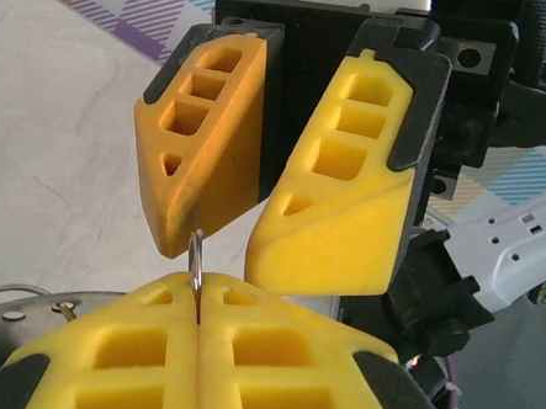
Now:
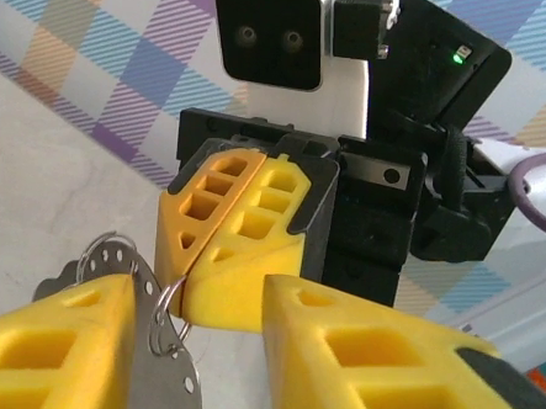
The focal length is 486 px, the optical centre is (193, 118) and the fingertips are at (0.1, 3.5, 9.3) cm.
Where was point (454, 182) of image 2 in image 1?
[532, 52]
